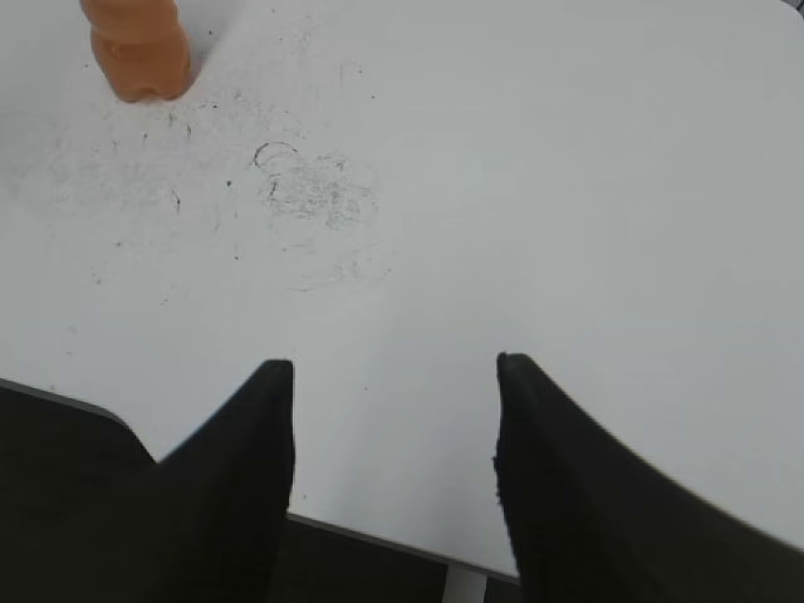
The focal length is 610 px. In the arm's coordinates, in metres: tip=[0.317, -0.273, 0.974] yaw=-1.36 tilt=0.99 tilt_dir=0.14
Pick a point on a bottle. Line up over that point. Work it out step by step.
Bottle: at (141, 47)
Spot straight below the gripper: (345, 570)
Error right in the image ~ -0.139 m
Error up in the image ~ 0.290 m
Image right, in the arm's axes = (cos(yaw), sin(yaw)) = (cos(-1.36), sin(-1.36)) = (0.209, -0.978)
Image up, in the arm's axes = (-sin(yaw), cos(yaw)) = (0.978, 0.209)
Move = error right * image right + error up * image up = -0.139 * (0.209, -0.978) + 0.290 * (0.978, 0.209) = (0.255, 0.197) m
New position = tip + move = (0.317, -0.273) + (0.255, 0.197) = (0.572, -0.076) m
Distance to move = sqrt(0.255**2 + 0.197**2) = 0.322 m
Lined up to begin with (within 0.02 m)? 0.322 >= 0.02, so no
